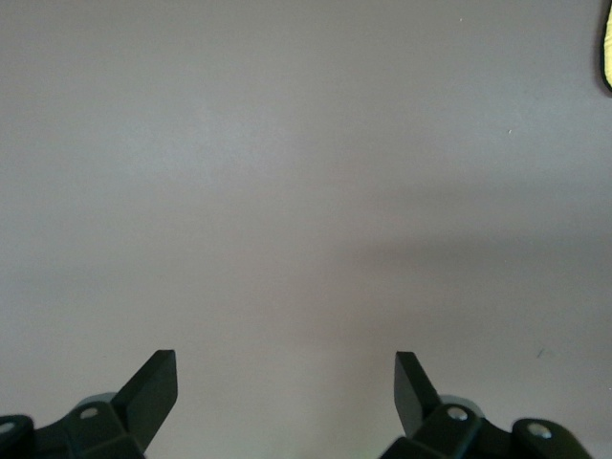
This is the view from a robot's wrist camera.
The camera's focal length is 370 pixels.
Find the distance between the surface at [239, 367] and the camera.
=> 25.9 in.
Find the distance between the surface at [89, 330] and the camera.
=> 25.8 in.
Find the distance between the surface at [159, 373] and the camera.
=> 5.3 in.
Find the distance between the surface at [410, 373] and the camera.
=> 5.1 in.
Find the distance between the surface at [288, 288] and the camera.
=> 24.6 in.
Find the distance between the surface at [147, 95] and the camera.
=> 22.7 in.
